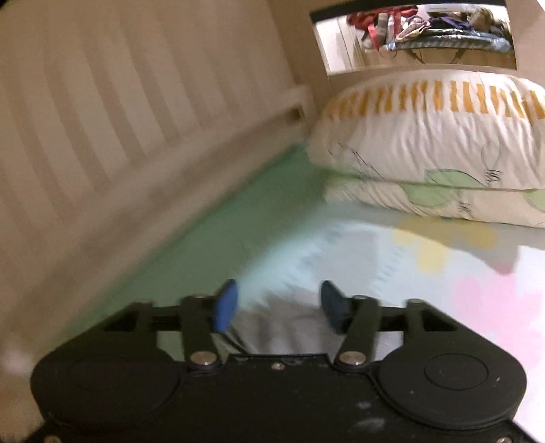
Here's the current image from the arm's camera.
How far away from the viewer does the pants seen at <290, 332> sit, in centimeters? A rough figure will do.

About 39 cm.

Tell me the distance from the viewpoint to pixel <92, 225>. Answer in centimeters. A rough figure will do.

About 56 cm.

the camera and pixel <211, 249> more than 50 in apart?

No.

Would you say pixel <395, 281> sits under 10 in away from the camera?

No.

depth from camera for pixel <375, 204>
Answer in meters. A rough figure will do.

About 0.56 m.

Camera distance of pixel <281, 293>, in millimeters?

About 476 mm.

